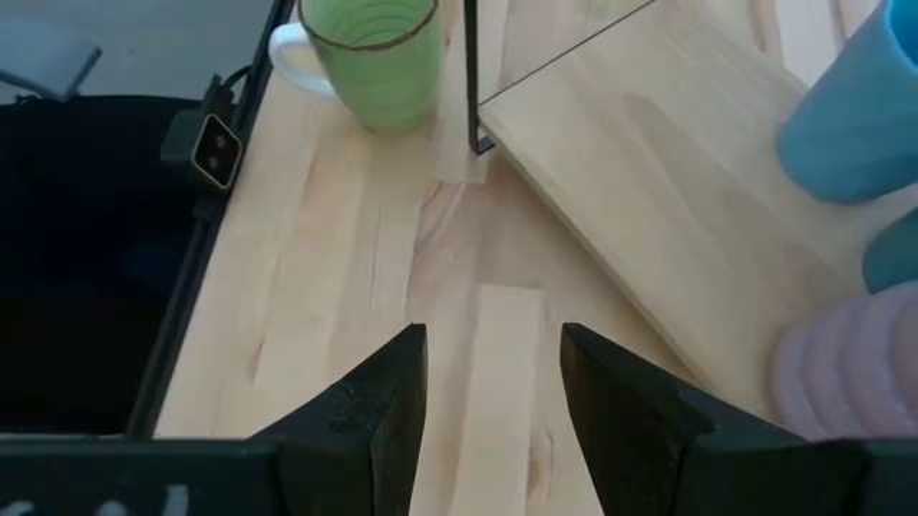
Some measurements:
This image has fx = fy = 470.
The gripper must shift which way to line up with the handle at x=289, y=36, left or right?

left

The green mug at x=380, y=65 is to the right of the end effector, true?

no

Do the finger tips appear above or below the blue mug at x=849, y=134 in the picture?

below

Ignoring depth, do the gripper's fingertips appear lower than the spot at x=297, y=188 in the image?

yes

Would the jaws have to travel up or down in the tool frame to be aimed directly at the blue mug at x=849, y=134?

up

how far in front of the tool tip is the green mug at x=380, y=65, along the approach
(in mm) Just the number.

214

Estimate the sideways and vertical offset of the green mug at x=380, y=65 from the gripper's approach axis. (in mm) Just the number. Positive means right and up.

[-57, 68]

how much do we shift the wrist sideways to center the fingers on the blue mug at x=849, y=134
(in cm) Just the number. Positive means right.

19.9

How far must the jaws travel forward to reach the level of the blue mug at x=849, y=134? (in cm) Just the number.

15.8

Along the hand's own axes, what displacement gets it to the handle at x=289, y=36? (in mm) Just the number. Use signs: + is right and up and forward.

[-119, 87, 236]

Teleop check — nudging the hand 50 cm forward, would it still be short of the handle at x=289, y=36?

no

